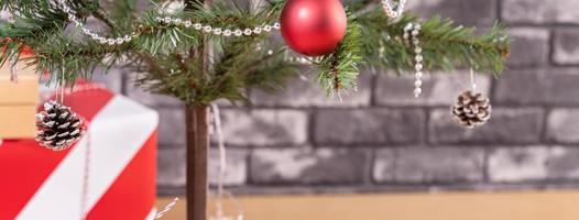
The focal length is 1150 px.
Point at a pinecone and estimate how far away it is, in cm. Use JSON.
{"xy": [57, 127], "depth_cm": 104.7}
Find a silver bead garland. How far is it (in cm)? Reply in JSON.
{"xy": [218, 30], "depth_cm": 102.7}
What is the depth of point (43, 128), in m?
1.051
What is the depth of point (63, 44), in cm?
102.7
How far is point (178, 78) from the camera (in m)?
1.132
